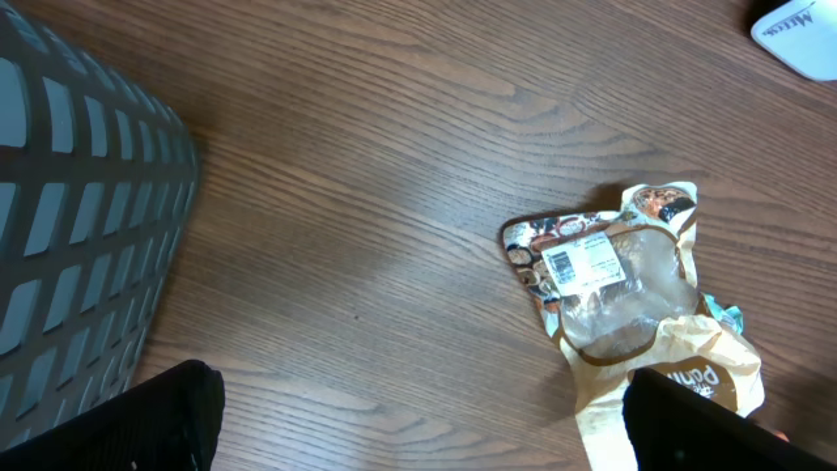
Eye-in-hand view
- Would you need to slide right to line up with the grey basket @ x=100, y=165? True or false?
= False
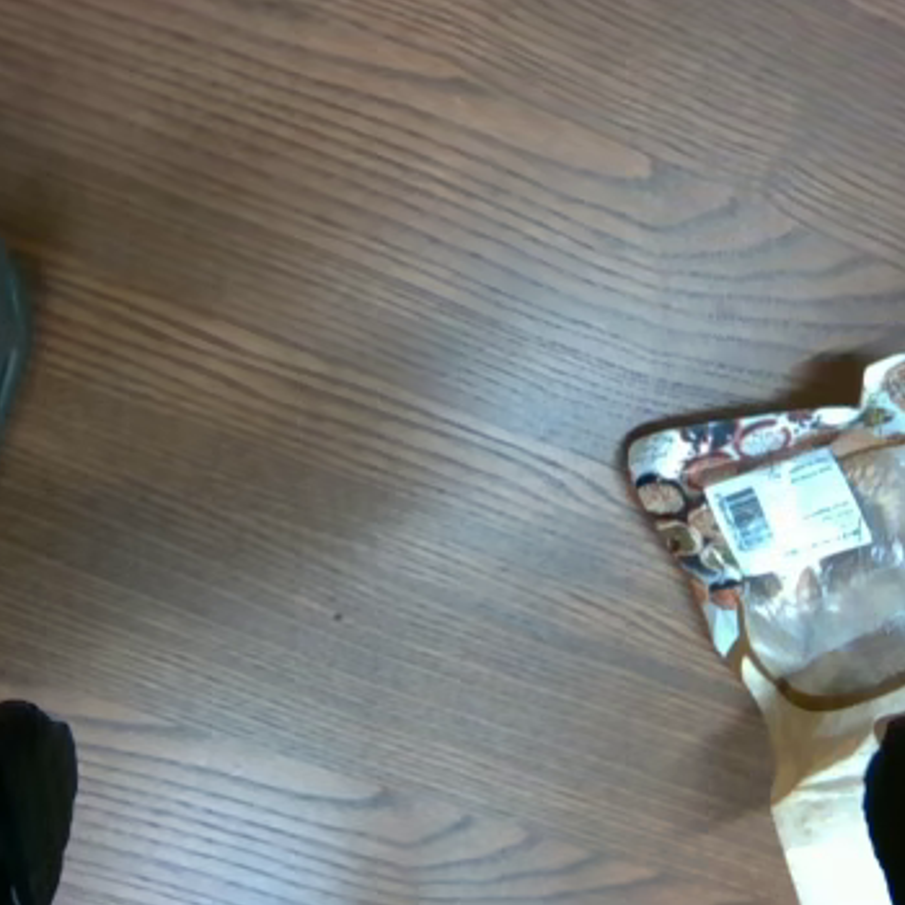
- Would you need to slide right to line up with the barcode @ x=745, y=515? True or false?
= True
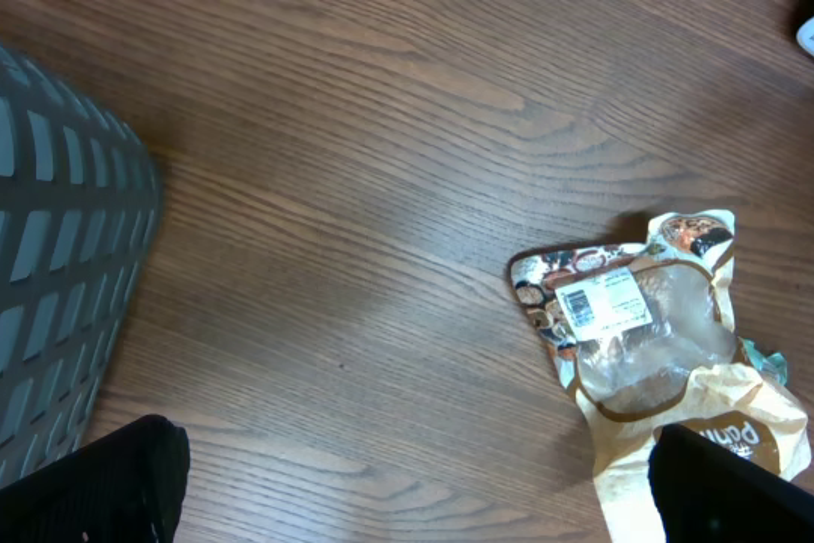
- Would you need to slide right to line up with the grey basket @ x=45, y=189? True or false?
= False
